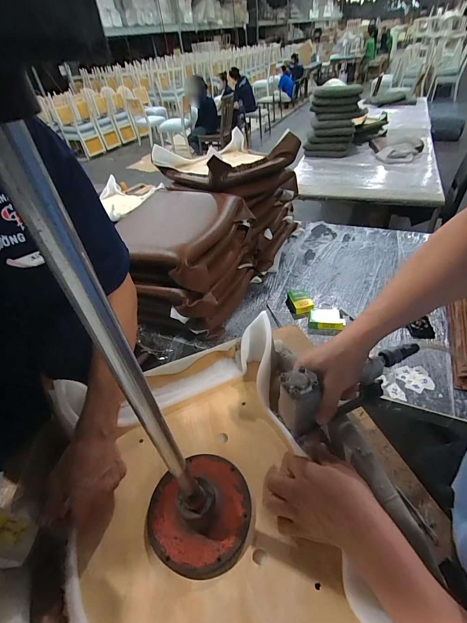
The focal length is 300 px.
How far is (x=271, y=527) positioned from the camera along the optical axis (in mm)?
422

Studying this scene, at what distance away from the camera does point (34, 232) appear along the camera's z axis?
145mm

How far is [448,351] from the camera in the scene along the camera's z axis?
3.332 ft

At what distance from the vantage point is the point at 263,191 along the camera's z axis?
53.72 inches

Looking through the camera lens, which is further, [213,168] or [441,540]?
[213,168]

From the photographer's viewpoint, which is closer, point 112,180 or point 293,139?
point 293,139

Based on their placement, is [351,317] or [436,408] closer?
[436,408]

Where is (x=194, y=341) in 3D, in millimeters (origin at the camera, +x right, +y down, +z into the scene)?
(-146, 113, 1164)

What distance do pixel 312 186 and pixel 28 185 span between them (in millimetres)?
2655

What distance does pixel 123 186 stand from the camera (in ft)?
6.838

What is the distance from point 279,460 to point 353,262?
1157mm

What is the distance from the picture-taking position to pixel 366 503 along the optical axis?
34.2cm

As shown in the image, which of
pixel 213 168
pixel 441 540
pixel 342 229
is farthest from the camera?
pixel 342 229

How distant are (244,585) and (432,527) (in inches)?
11.08

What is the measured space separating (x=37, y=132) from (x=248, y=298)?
3.251ft

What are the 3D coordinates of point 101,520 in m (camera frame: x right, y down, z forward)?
(-0.185, 0.294, 0.435)

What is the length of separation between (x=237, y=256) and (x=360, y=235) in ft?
2.560

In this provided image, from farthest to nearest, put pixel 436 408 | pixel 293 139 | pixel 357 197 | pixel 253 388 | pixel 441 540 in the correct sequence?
pixel 357 197, pixel 293 139, pixel 436 408, pixel 253 388, pixel 441 540

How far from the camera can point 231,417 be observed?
21.67 inches

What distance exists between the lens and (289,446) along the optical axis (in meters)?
0.497

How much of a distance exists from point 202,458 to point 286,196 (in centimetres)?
133.8

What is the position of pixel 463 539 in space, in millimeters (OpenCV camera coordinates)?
(218, 215, 286)

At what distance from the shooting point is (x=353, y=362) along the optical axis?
42.2 cm
